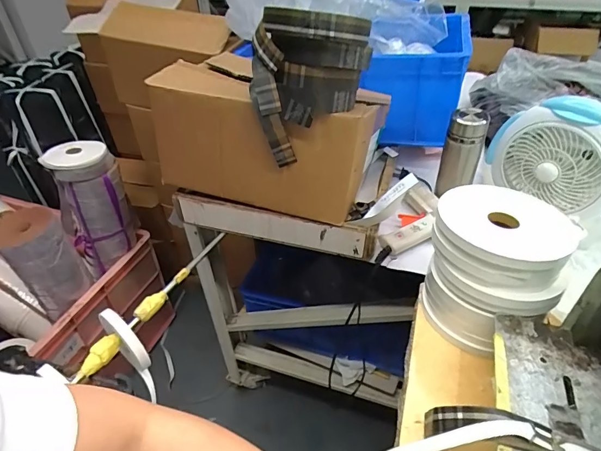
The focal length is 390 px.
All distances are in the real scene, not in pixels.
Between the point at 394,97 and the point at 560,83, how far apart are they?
49.1 centimetres

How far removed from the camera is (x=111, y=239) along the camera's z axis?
1.173m

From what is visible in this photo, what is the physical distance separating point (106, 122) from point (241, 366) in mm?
1028

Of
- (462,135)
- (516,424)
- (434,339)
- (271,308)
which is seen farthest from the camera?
(271,308)

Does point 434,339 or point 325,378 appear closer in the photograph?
point 434,339

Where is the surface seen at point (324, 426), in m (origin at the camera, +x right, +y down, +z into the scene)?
(0.081, 0.671, 1.310)

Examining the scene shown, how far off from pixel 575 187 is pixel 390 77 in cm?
40.5

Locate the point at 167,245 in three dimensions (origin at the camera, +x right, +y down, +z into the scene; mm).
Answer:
(-519, 78, 1531)

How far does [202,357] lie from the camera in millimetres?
1480

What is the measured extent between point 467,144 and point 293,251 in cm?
66.6

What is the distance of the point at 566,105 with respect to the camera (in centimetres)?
69.5

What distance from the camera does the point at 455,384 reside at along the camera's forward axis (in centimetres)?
51.0

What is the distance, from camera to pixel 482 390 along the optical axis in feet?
1.631

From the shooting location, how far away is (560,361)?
1.429ft

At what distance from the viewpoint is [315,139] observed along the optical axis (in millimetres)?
614

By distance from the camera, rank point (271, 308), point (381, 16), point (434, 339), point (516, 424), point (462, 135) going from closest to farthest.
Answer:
point (516, 424)
point (434, 339)
point (462, 135)
point (381, 16)
point (271, 308)

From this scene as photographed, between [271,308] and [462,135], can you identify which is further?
[271,308]

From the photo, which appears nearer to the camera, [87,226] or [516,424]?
[516,424]

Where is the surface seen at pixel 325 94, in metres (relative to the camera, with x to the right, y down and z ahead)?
(0.037, -0.190, 0.569)

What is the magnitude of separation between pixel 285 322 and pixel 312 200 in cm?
44.8

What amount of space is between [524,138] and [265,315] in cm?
73.5

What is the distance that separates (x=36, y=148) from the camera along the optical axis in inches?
52.30

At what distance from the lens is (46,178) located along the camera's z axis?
57.92 inches
